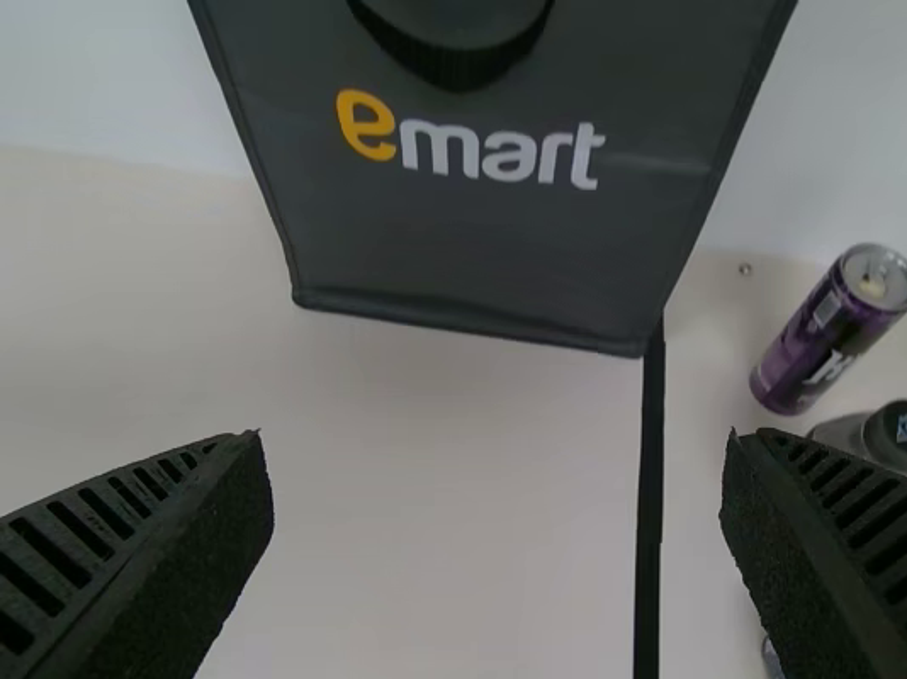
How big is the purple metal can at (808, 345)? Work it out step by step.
Actual span ~ 15.5 cm
Edges: (756, 397), (901, 257)
Span in the image = sqrt((901 - 756)**2 + (397 - 257)**2) = 202 px
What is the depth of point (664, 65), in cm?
32.3
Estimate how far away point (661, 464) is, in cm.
52.1
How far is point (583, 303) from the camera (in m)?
0.508
